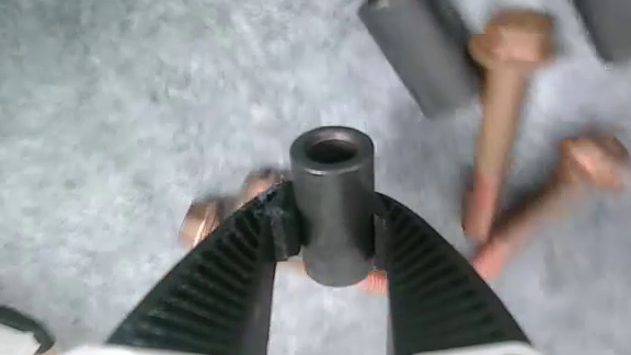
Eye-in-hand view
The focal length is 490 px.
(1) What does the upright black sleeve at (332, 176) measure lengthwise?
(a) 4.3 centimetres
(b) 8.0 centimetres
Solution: (a) 4.3 centimetres
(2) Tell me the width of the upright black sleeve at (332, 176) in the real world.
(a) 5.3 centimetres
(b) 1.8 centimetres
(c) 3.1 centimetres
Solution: (b) 1.8 centimetres
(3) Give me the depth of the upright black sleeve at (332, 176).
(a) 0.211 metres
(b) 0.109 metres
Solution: (b) 0.109 metres
